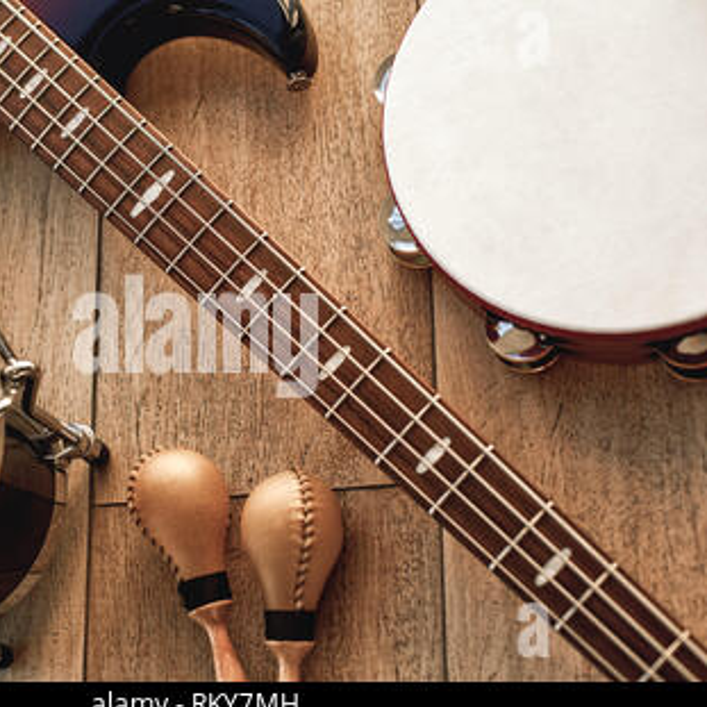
Q1. camera to the maraca seen at (192, 539) distance pls
Measure in mm. No need to be exact. Number only.
A1. 838

Q2. What is the depth value of the maraca handle seen at (221, 642) in mm? No need to be exact. Number only.
A2. 840

Q3. What depth does the camera see the metal tuning lug seen at (28, 408) at in mm? No need to be exact. Number only.
A3. 803

Q4. Please compute the straight-line distance between the metal tuning lug seen at (28, 408) and the maraca seen at (192, 539). Measure in mm. No need to be exact. Number only.
A4. 126

